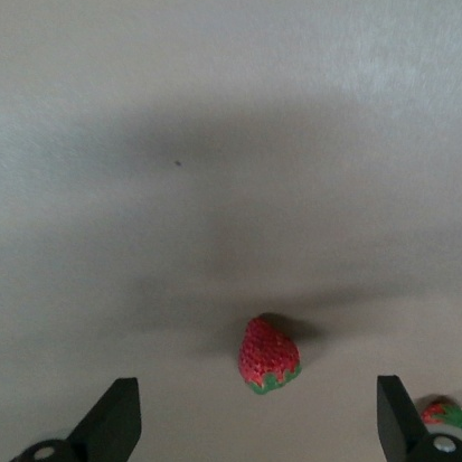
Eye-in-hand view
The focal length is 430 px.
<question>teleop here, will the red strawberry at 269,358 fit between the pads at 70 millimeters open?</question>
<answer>Yep.</answer>
